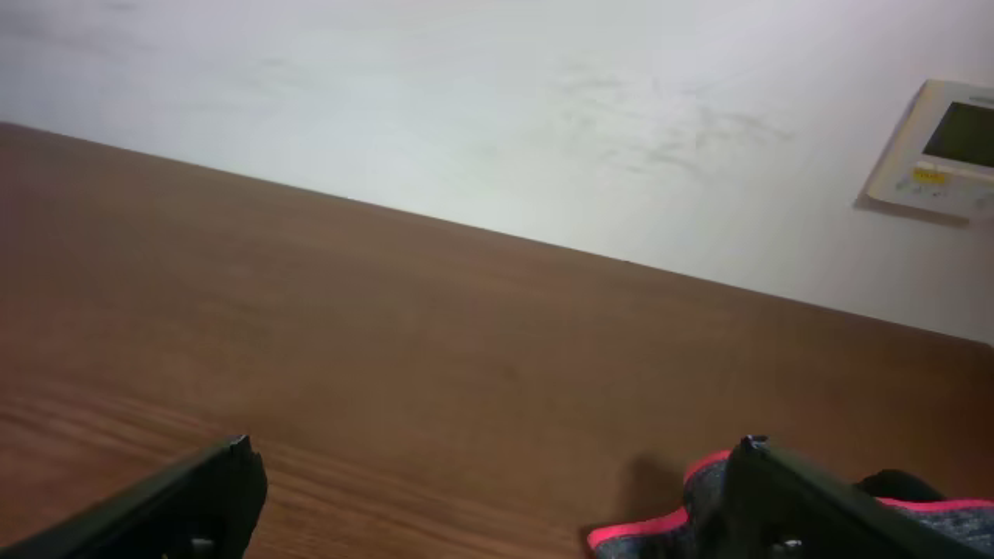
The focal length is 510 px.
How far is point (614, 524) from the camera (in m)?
0.29
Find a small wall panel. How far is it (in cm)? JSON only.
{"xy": [940, 148], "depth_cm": 51.3}
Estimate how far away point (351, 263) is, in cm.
50.0
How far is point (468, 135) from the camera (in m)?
0.58
